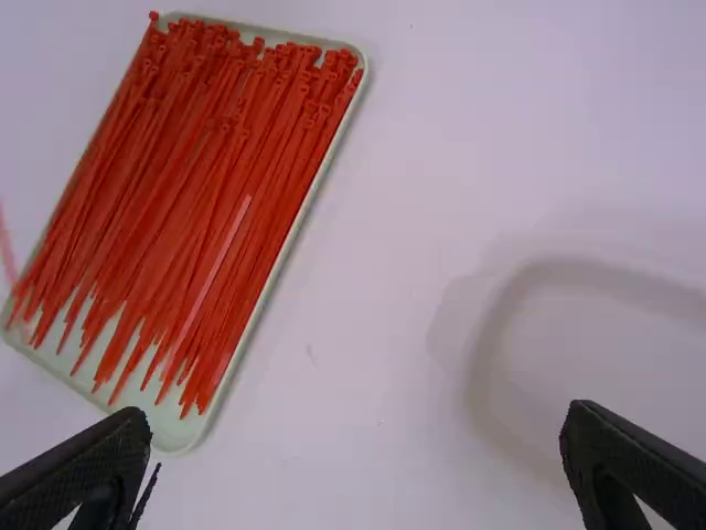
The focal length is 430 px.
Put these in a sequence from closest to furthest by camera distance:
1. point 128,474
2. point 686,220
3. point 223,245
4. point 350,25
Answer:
point 128,474 < point 686,220 < point 223,245 < point 350,25

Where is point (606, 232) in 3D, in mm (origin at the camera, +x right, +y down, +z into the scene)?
(171, -26, 293)

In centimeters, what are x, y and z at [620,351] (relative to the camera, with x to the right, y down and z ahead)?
(16.9, 5.2, 27.2)

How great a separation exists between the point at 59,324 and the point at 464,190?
39.2 cm

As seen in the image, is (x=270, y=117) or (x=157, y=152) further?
(x=157, y=152)

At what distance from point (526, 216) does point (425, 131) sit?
0.348 feet

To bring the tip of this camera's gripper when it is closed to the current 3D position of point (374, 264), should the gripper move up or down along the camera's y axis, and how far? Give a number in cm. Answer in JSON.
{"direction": "up", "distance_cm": 3.9}

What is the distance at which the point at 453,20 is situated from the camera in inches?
14.39

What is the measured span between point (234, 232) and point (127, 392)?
0.166 meters

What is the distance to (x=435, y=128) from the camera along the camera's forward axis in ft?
1.136

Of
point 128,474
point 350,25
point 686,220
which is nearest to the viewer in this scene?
point 128,474

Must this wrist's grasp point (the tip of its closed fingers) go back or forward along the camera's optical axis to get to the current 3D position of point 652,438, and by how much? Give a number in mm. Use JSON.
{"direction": "back", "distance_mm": 22}

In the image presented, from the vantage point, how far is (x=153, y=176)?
41.3 centimetres

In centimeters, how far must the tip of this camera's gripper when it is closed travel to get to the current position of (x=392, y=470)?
22.9

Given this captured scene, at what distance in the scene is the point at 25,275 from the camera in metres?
0.428

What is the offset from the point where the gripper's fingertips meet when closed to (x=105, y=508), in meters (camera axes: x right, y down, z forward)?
(-0.048, 0.011, -0.013)

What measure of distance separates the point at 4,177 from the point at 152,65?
8.53 inches

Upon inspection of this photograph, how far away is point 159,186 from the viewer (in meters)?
0.405

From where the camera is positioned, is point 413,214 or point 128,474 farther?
point 413,214

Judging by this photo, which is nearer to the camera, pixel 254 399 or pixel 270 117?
pixel 254 399

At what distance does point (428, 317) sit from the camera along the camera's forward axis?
314mm

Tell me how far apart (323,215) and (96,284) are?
23.0 cm

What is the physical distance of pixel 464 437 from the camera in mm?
289

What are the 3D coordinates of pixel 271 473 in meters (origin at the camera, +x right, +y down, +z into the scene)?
(-0.061, 0.151, 0.320)

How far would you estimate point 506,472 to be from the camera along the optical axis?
27.6 cm

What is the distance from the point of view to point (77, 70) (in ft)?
1.601

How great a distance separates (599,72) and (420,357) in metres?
0.250
